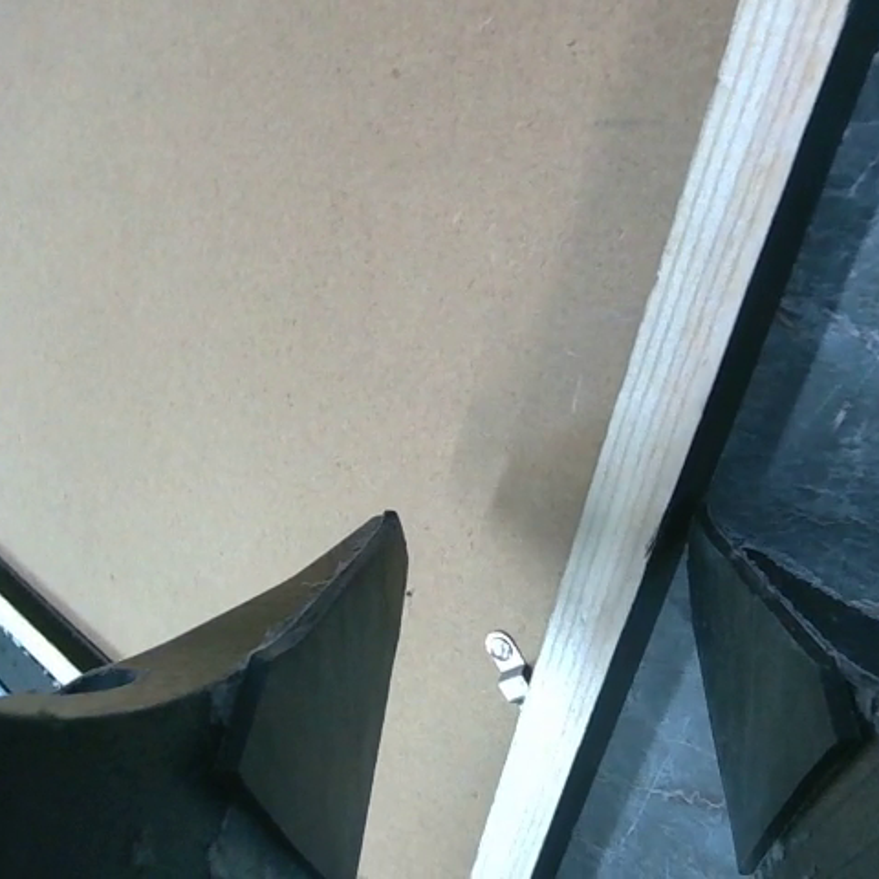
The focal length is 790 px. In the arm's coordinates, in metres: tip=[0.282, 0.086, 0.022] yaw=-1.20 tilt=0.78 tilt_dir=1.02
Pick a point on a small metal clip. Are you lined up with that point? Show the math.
Small metal clip: at (502, 649)
Spot straight below the gripper: (583, 507)
Offset right in the image ≈ -0.021 m
Offset up in the image ≈ -0.040 m
Image right, in the arm's axes = (cos(yaw), sin(yaw)) = (cos(-1.20), sin(-1.20)) = (0.362, -0.932)
Image up, in the arm's axes = (-sin(yaw), cos(yaw)) = (0.932, 0.362)
Move = offset right × image right + offset up × image up = -0.021 × (0.362, -0.932) + (-0.040) × (0.932, 0.362) = (-0.045, 0.005) m
Goal = tip + move = (0.282, 0.086) + (-0.045, 0.005) = (0.237, 0.091) m
Distance to move = √((-0.045)² + 0.005²) = 0.045 m
Lined up (within 0.02 m)? 0.045 ≥ 0.02, so no
